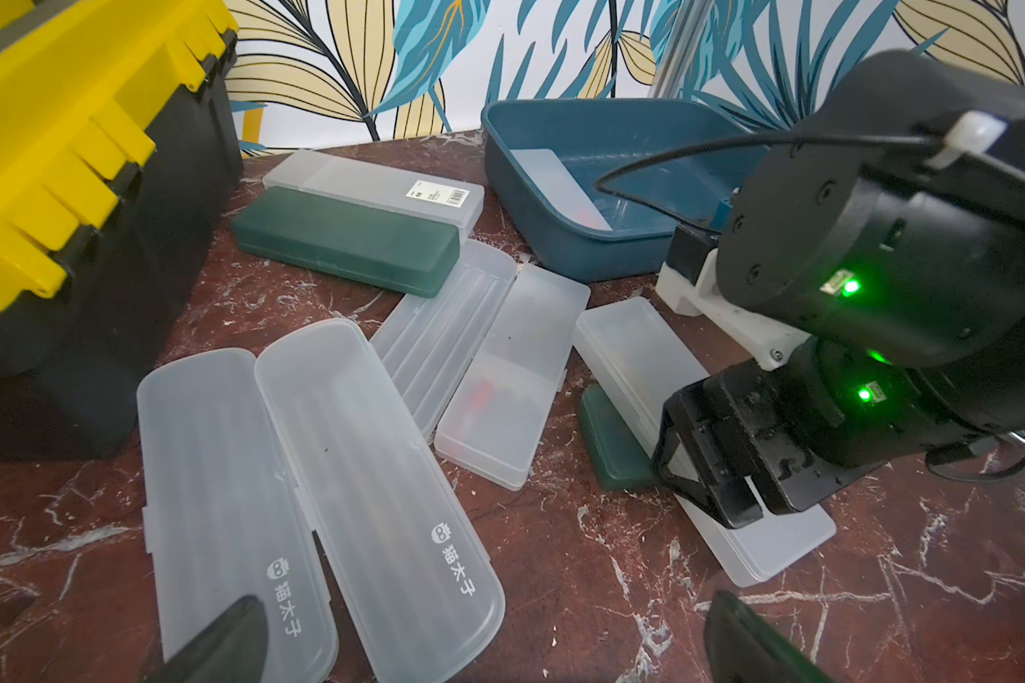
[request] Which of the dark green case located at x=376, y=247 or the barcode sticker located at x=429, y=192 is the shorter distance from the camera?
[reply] the dark green case
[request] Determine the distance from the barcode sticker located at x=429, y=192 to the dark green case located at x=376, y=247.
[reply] 98 mm
